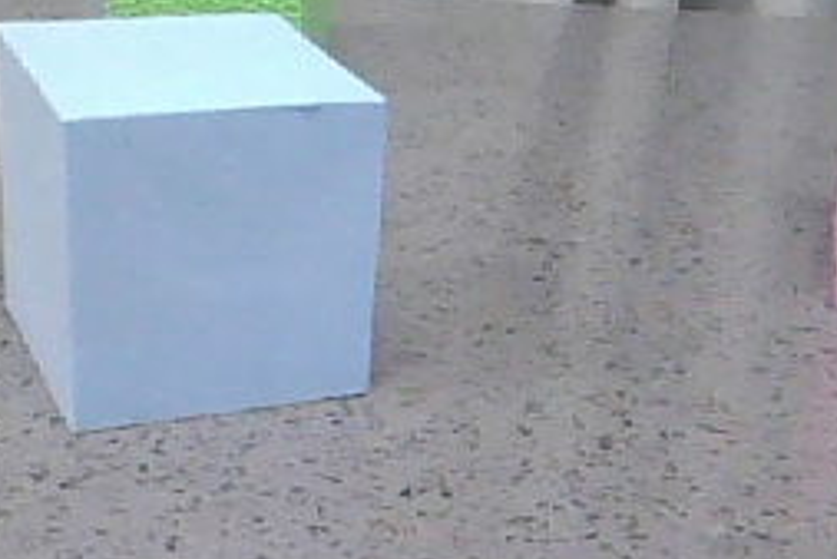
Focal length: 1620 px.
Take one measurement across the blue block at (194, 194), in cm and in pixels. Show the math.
Real span ≈ 8.1 cm
Opposite edges: (186, 18), (206, 411)
Span in the image = √((206 − 186)² + (411 − 18)²) = 394 px
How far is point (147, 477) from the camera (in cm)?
28.7
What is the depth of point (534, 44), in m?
0.57
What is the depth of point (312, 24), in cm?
50.1
